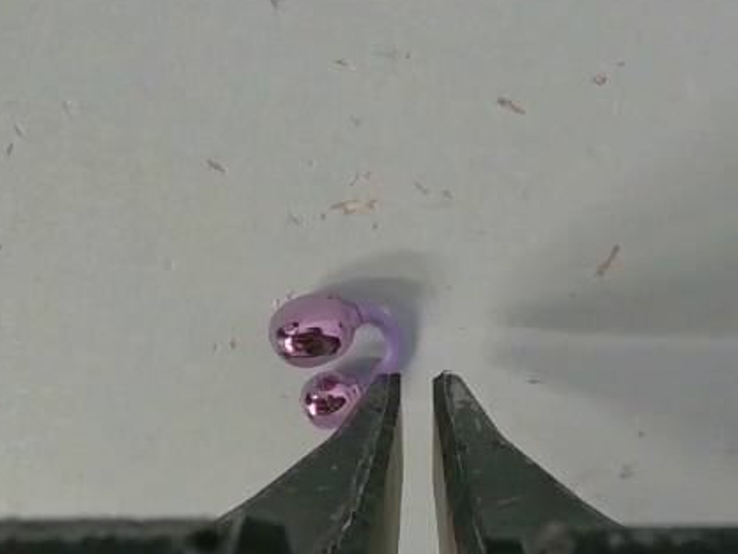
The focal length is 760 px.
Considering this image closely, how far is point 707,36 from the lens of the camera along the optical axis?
0.457 ft

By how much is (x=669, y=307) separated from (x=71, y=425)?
5.61 inches

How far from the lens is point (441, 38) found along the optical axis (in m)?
0.148

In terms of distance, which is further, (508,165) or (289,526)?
(508,165)

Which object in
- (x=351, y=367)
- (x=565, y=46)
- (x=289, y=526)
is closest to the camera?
(x=289, y=526)

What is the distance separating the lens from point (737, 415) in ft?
0.518

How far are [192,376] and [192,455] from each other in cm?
2.1

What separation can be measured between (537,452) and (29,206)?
0.126m

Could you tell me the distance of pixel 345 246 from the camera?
0.164 m

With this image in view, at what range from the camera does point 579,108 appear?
147 millimetres

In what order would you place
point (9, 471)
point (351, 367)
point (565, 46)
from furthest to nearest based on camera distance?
point (9, 471)
point (351, 367)
point (565, 46)

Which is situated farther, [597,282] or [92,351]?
[92,351]

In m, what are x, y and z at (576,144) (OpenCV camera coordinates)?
(0.041, -0.026, 0.149)

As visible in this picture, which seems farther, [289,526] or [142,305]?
[142,305]

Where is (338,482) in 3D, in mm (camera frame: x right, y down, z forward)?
(-3, 24, 90)

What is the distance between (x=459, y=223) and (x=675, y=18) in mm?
56

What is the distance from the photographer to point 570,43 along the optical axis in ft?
0.473

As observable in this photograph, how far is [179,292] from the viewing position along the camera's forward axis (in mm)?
174

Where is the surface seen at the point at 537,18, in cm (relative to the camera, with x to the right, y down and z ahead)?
(3.2, -4.9, 14.4)

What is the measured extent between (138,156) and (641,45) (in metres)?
0.105

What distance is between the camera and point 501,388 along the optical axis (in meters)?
0.166

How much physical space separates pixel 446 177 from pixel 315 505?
89 mm

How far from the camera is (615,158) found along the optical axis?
0.148 metres
